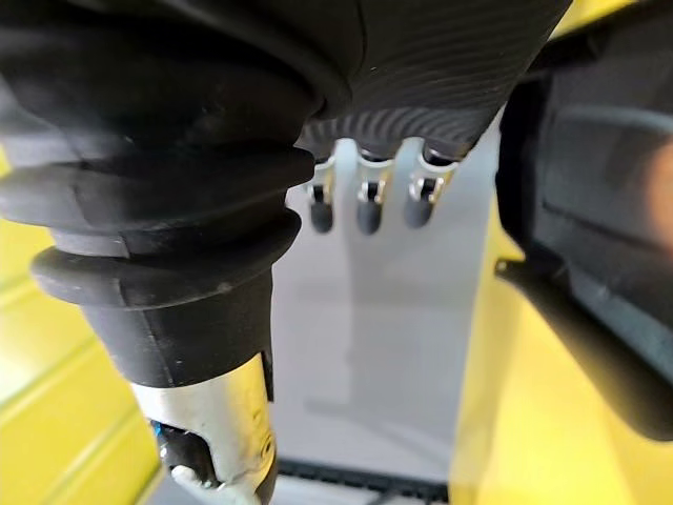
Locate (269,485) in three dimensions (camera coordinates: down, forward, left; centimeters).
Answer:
(6.8, 9.8, 1.8)

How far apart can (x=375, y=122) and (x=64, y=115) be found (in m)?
0.076

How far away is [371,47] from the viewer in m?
0.062

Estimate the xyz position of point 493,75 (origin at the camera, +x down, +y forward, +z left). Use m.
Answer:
(-0.046, 0.075, -0.040)

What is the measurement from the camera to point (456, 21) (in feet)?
0.198

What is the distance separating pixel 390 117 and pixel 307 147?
0.033 m

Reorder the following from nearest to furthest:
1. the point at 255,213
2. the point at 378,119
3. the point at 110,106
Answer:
the point at 110,106 < the point at 255,213 < the point at 378,119

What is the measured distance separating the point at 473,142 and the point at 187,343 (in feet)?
0.356

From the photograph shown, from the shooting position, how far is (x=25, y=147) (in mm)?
47

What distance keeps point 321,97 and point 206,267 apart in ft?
0.138

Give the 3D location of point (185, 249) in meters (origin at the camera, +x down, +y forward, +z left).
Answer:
(-0.003, 0.058, 0.026)

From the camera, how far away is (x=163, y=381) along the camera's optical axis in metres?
0.070

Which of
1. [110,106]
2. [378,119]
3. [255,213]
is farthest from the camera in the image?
[378,119]

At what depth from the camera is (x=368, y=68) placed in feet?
0.226

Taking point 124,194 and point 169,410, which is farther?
point 169,410

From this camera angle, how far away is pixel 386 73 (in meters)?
0.073

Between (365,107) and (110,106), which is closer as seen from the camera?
(110,106)

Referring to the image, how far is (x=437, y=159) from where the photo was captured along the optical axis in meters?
0.129

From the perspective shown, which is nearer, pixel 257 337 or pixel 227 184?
pixel 227 184

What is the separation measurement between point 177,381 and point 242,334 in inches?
0.67

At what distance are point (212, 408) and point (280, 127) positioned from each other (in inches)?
2.59

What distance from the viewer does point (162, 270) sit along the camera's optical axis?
57mm

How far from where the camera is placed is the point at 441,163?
13.5 centimetres
